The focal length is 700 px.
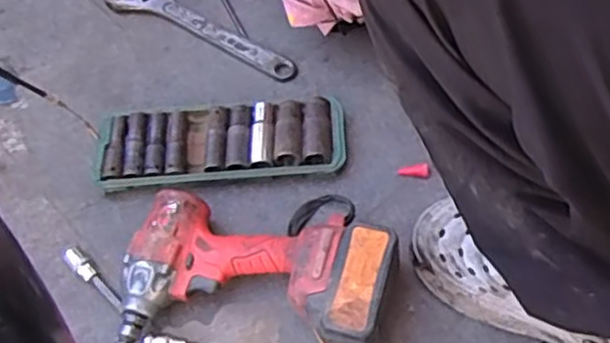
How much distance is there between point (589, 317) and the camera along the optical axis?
0.549 meters

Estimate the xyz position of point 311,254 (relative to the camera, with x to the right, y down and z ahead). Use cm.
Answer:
(0.6, 7.5, 64.0)

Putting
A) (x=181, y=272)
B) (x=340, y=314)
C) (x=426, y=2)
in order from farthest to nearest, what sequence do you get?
(x=181, y=272), (x=340, y=314), (x=426, y=2)

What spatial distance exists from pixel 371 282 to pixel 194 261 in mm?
175

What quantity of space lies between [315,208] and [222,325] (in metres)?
0.152

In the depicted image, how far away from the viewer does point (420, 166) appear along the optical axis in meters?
0.745

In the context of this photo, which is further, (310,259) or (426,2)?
(310,259)

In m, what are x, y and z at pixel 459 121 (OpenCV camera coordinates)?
(0.079, -0.026, 0.358)

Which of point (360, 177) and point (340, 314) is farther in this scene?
point (360, 177)

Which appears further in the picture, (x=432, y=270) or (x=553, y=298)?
(x=432, y=270)

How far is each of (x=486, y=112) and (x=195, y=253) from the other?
0.400m

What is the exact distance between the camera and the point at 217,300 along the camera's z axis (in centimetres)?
70.8

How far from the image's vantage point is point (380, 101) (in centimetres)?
79.9

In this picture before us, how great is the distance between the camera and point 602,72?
0.983 feet

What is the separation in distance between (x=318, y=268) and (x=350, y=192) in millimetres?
135

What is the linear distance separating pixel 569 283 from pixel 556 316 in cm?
4.9

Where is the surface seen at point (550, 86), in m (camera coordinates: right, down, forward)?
(0.107, -0.037, 0.304)

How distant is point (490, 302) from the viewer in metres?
0.626

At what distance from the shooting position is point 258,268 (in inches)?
26.63

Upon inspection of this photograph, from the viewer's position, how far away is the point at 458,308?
664 mm

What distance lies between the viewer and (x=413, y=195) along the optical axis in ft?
2.425

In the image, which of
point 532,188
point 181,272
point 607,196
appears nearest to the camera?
point 607,196

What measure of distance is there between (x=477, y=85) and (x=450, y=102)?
19mm
